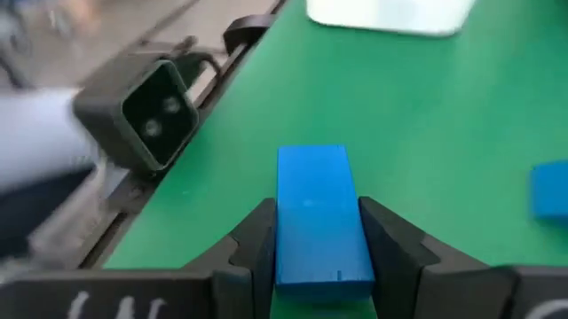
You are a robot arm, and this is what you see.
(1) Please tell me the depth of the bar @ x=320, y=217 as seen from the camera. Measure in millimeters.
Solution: 93 millimeters
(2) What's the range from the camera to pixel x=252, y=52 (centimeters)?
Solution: 21.5 centimeters
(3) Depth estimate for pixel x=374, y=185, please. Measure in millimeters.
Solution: 132 millimeters
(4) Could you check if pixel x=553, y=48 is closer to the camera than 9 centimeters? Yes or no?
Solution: no
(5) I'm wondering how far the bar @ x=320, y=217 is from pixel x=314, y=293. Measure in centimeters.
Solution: 2.3 centimeters
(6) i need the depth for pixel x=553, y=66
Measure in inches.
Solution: 7.1 inches
